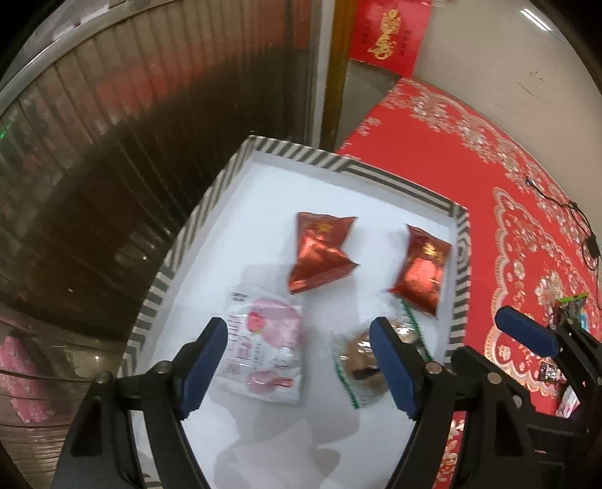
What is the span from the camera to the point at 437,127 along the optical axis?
28.6 centimetres

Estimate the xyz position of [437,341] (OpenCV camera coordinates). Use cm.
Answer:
(11.5, 6.8, 15.6)

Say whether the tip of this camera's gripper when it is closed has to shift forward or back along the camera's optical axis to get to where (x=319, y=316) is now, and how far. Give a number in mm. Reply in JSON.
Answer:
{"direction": "forward", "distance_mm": 36}

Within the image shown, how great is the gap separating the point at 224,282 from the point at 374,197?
157 mm

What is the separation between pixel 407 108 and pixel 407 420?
17.08 inches

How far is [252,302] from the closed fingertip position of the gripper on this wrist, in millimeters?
37

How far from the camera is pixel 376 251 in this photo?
0.19m

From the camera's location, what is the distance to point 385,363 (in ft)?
0.29

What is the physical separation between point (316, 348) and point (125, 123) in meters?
0.29

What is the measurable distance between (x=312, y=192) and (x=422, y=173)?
0.14 meters

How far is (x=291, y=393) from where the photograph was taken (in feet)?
0.45

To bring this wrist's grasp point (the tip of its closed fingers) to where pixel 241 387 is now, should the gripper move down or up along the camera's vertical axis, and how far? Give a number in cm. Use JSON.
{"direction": "down", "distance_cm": 5.3}

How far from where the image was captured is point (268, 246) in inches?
7.40

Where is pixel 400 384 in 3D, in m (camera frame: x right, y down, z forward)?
(0.039, 0.048, 0.072)

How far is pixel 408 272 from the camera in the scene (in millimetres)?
158

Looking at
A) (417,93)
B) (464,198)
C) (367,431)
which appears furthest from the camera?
(417,93)

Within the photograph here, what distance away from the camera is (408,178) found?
229 mm

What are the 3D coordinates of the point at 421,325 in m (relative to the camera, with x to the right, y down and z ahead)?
(0.101, 0.054, 0.164)

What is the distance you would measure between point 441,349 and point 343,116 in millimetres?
710

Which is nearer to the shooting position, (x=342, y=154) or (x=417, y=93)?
(x=342, y=154)

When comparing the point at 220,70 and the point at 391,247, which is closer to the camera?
the point at 391,247

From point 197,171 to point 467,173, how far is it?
0.40 metres

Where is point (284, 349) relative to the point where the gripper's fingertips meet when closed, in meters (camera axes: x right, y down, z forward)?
(-0.008, 0.023, 0.010)

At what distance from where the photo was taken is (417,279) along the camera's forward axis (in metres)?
0.15

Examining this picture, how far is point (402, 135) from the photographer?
0.864 feet

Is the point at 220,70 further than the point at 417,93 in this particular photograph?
No

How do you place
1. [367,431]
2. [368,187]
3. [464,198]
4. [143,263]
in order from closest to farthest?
[367,431]
[368,187]
[464,198]
[143,263]
